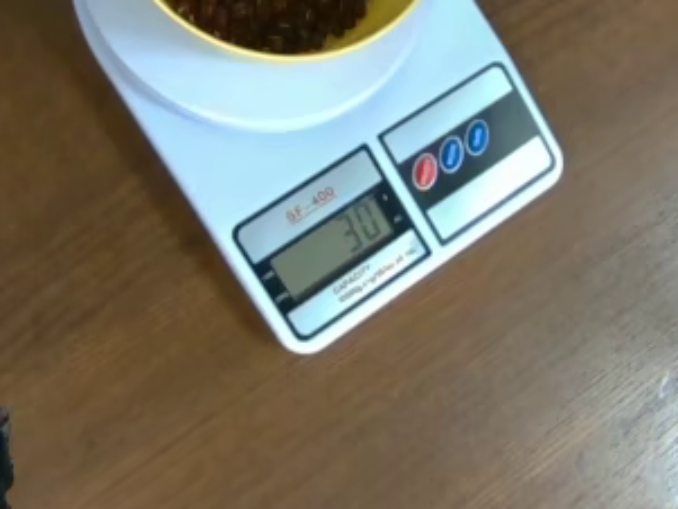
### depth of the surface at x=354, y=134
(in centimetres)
30.6

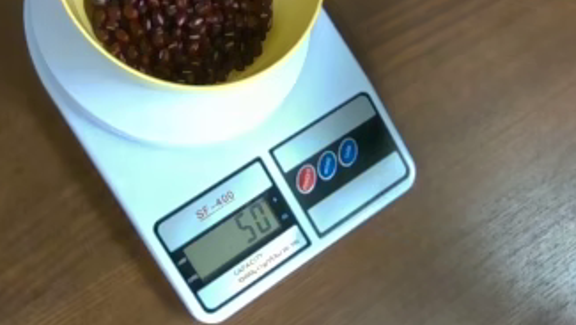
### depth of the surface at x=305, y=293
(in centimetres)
32.5

